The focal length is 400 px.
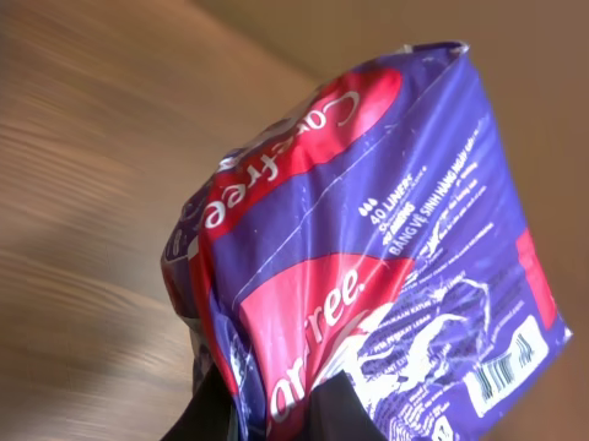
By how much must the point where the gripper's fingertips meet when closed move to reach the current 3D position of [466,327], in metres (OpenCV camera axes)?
(0.054, -0.005, 0.016)

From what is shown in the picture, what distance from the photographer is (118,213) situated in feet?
1.302

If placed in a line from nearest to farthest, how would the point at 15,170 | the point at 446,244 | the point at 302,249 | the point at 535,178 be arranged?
the point at 302,249 → the point at 446,244 → the point at 15,170 → the point at 535,178

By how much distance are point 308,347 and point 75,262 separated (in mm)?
359

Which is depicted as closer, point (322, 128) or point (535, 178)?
point (322, 128)

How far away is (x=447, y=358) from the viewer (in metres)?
0.108

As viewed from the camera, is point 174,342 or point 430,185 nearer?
point 430,185

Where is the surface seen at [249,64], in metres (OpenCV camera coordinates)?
(-0.063, -0.218, 0.551)

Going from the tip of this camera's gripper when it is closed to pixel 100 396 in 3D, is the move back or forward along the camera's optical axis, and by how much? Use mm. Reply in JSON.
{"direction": "forward", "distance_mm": 250}

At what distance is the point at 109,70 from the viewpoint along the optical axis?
0.433 meters

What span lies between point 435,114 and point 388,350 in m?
0.056

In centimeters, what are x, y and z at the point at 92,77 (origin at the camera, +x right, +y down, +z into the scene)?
(-22.1, -15.7, 41.9)

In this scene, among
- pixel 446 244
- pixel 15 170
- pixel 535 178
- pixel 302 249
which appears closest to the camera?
pixel 302 249

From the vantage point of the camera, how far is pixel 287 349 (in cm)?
7.0

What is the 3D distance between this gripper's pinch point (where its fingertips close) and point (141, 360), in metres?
0.327

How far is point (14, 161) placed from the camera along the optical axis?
35.5 centimetres

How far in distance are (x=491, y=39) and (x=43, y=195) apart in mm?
540

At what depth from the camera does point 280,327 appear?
7.0cm

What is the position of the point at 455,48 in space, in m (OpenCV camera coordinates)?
(0.040, -0.044, 0.103)

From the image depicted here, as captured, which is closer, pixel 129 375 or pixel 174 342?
pixel 129 375

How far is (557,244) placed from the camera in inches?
34.38

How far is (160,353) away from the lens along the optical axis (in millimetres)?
384

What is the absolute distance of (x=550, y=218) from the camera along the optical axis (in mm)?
798

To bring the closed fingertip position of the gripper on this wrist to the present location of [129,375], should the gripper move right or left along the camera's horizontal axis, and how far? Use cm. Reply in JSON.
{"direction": "left", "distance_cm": 14.8}

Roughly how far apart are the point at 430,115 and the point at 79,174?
38.3cm

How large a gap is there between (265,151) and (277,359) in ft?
0.146
